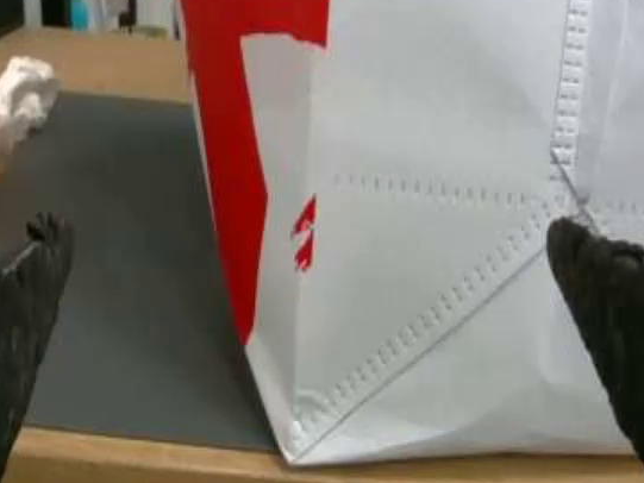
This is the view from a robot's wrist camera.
Q1. Depth reading at the bag @ x=456, y=135? [cm] No need to be exact. Don't use digits.
A1. Twenty-two centimetres.

Q2. Does the camera see pixel x=169, y=88 at a greater distance than pixel x=457, y=38?
A2. Yes.

Q3. Which has the larger distance to the camera, pixel x=366, y=231 or pixel x=73, y=184?
A3. Pixel x=73, y=184.

